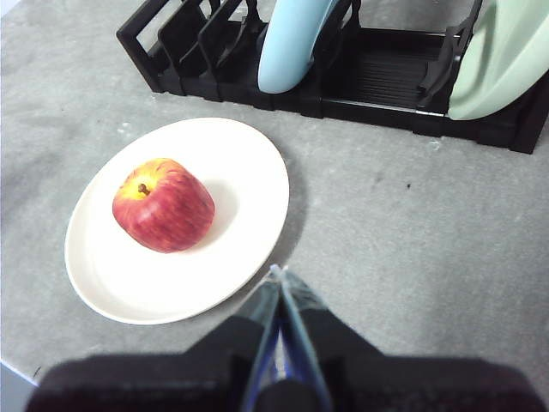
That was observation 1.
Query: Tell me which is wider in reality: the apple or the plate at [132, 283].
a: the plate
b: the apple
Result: a: the plate
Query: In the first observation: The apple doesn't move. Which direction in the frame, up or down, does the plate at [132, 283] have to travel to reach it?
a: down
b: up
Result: b: up
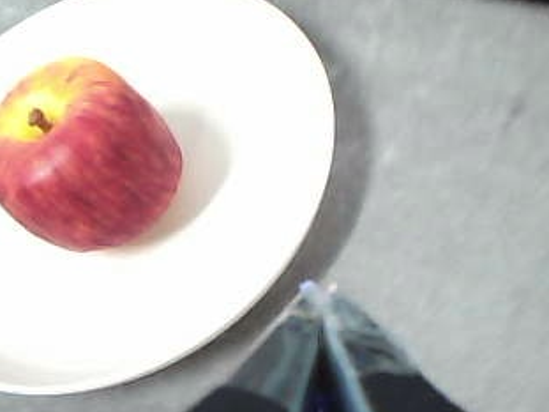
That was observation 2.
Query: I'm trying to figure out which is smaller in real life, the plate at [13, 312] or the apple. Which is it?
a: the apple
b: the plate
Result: a: the apple
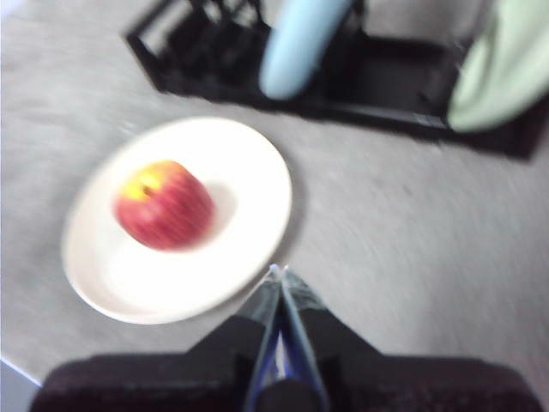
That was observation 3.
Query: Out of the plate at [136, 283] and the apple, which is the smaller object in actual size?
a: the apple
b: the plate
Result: a: the apple
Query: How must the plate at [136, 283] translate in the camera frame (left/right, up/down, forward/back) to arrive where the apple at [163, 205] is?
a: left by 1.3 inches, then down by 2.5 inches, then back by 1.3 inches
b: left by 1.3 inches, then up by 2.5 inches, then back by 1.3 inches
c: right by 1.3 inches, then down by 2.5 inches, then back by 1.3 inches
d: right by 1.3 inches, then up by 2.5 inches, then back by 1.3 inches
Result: d: right by 1.3 inches, then up by 2.5 inches, then back by 1.3 inches
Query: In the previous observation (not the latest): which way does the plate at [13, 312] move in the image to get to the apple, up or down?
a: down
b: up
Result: b: up
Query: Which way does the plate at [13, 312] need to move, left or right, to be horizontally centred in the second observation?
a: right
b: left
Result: a: right
